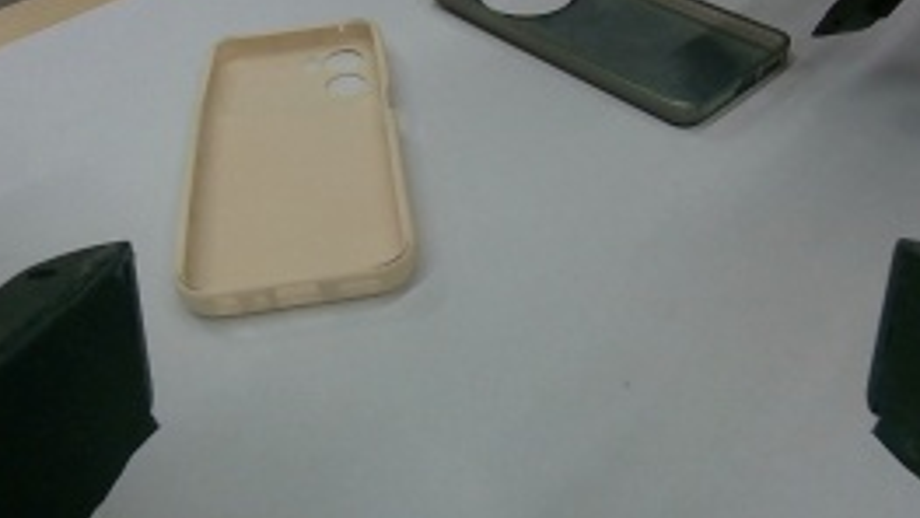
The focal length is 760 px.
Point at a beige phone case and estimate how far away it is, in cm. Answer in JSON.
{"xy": [295, 222], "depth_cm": 28.0}
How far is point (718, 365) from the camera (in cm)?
22.6
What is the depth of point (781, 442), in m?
0.20
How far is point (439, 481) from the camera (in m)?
0.20
